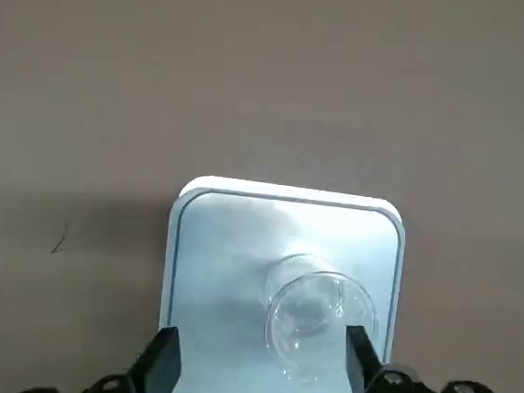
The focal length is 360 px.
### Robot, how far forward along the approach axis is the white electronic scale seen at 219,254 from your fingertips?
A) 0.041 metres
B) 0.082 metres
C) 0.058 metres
C

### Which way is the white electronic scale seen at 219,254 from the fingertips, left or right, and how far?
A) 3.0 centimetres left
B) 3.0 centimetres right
A

